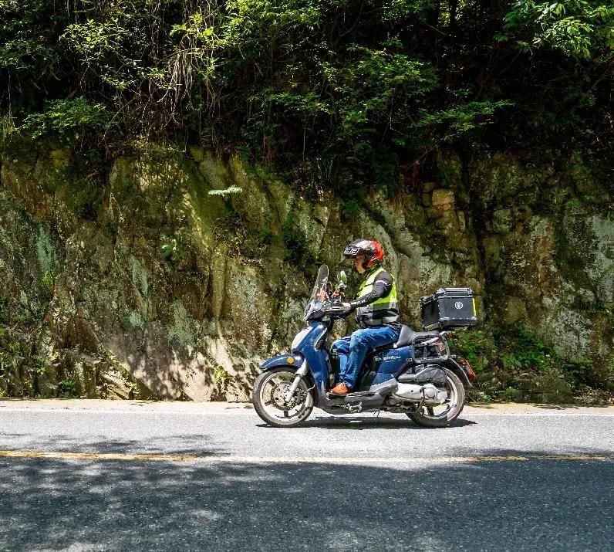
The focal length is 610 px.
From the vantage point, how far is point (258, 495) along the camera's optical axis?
4184mm

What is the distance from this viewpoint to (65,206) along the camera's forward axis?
1107cm

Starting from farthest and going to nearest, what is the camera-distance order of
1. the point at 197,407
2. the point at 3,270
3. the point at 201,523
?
1. the point at 3,270
2. the point at 197,407
3. the point at 201,523

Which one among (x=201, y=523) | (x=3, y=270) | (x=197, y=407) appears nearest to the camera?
(x=201, y=523)

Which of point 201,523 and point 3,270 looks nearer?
point 201,523

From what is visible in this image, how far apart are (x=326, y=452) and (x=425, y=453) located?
903 mm

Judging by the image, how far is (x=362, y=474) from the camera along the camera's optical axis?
4781 millimetres

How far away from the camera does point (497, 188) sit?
1162cm

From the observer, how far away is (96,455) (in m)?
5.27

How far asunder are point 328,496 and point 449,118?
8.10 metres

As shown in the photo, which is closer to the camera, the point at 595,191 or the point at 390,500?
the point at 390,500

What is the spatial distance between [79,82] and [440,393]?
8.79 meters

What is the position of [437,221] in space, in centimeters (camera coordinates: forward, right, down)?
(1118, 241, -100)

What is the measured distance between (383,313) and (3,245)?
7356 mm

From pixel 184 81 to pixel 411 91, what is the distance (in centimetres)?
412

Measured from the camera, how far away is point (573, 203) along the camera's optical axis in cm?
1121

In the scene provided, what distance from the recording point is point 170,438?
20.2ft

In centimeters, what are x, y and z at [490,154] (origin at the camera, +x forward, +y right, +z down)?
(1173, 356, -236)

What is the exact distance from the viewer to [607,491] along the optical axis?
4406 millimetres

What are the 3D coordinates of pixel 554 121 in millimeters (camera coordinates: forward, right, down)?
(11219, 4573, -2854)

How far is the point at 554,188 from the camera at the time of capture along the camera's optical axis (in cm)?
1144

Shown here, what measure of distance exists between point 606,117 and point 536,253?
3.16m

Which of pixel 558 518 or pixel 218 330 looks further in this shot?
pixel 218 330
